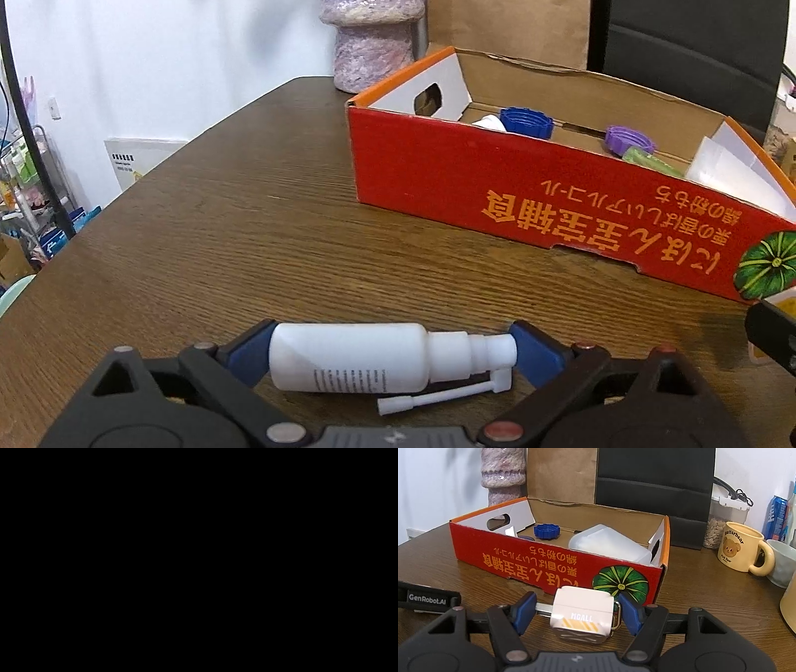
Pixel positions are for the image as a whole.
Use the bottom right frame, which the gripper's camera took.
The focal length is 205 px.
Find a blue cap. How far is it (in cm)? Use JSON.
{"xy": [546, 531], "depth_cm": 40.9}
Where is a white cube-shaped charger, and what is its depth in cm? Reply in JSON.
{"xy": [582, 614], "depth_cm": 12.4}
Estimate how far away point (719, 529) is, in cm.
38.4
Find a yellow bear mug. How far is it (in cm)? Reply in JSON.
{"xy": [742, 551], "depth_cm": 29.9}
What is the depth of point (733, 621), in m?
0.20
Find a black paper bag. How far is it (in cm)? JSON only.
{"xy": [656, 470], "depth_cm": 38.3}
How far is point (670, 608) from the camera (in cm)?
23.1
